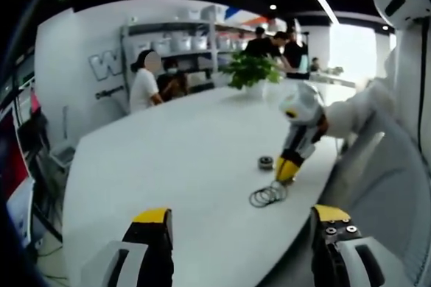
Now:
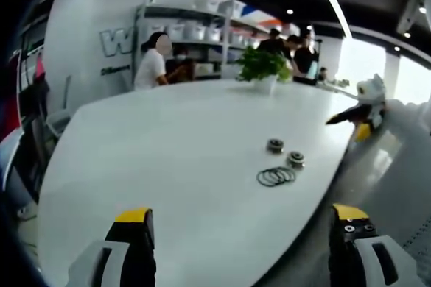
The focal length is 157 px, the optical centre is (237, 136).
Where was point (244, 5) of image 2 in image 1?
[226, 8]
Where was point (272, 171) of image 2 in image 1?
[264, 190]
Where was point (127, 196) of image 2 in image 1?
hidden
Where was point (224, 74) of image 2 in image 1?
[216, 82]
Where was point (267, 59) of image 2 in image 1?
[255, 65]
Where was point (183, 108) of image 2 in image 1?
[178, 130]
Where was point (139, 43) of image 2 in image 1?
[128, 63]
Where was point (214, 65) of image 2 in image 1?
[205, 73]
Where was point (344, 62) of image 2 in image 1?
[334, 50]
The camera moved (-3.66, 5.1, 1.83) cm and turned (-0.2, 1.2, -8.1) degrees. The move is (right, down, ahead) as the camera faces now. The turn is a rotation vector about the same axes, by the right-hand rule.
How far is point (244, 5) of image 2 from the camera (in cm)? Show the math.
Same point in image 1: (226, 8)
Lens distortion: too large to triangulate
Depth by eye: about 266.1 cm
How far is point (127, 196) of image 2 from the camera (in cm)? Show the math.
Same point in image 1: hidden, so can't triangulate
Depth by eye: about 19.9 cm
